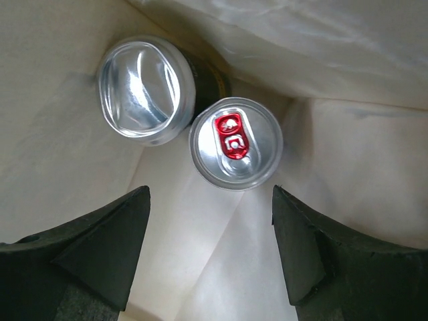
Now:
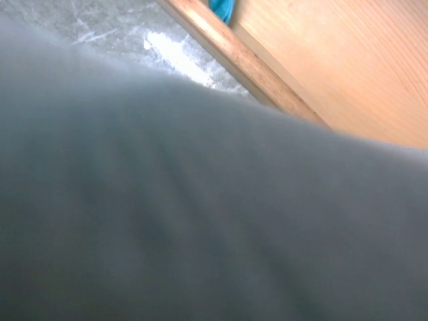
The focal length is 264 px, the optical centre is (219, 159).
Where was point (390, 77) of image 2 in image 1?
out of view
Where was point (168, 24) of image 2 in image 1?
out of view
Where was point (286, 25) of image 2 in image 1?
out of view
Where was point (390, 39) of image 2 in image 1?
out of view
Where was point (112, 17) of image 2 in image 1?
out of view
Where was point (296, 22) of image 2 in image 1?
out of view
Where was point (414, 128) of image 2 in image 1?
out of view
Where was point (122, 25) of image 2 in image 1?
out of view
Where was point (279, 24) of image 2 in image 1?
out of view
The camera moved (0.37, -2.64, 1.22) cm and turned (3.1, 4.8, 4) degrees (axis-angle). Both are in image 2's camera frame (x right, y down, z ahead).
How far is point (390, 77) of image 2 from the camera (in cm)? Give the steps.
Same point in image 1: out of view, so can't triangulate
Depth by eye ≈ 23.9 cm
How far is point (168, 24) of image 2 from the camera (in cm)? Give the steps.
Same point in image 1: out of view, so can't triangulate
Depth by eye ≈ 25.0 cm
